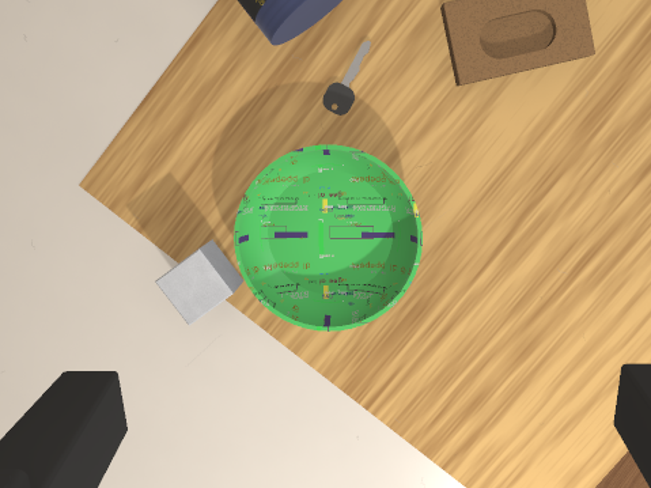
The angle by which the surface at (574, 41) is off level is 0°.
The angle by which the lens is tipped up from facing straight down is 11°.
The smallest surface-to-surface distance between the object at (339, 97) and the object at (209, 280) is 0.116 m.
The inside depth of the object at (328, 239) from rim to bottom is 0.024 m.
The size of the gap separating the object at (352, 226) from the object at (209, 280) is 0.008 m.
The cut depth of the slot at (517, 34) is 0.007 m.
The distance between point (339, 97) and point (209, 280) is 0.142 m.
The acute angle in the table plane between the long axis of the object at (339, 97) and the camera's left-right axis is 62°.
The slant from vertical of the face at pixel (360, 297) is 45°.
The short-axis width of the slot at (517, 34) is 0.025 m.
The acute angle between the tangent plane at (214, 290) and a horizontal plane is 0°.
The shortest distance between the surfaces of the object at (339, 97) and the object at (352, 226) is 0.026 m.
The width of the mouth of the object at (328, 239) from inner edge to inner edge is 0.112 m.
